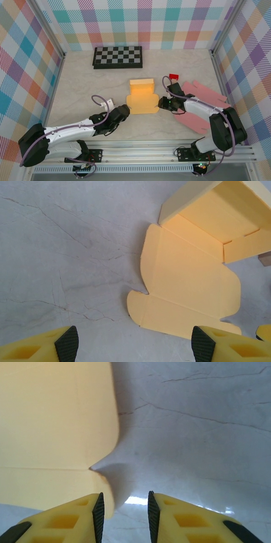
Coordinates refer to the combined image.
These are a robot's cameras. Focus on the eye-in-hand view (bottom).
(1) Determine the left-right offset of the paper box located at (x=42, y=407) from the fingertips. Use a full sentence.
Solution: The TCP must translate sideways to align with the paper box located at (x=42, y=407), by 7.1 cm left.
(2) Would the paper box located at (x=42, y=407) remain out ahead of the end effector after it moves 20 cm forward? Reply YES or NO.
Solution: NO.
